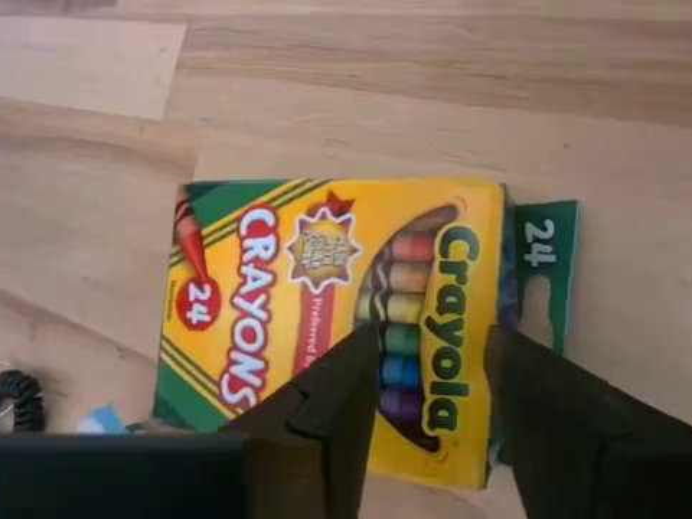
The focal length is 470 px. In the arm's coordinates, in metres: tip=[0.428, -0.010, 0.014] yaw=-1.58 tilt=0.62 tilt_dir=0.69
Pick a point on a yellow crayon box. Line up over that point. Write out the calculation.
Yellow crayon box: pixel (307, 258)
Spot straight below the gripper: (443, 341)
Error right in the image ≈ -0.034 m
Error up in the image ≈ 0.021 m
Image right, in the arm's axes = (cos(yaw), sin(yaw)) = (cos(-1.58), sin(-1.58)) = (-0.009, -1.000)
Image up, in the arm's axes = (-sin(yaw), cos(yaw)) = (1.000, -0.009)
Move = error right × image right + error up × image up = -0.034 × (-0.009, -1.000) + 0.021 × (1.000, -0.009) = (0.021, 0.034) m
Target = tip + move = (0.428, -0.010) + (0.021, 0.034) = (0.449, 0.024) m
Distance to move = √(0.021² + 0.034²) = 0.040 m
Already lined up (within 0.02 m)? 0.040 ≥ 0.02, so no
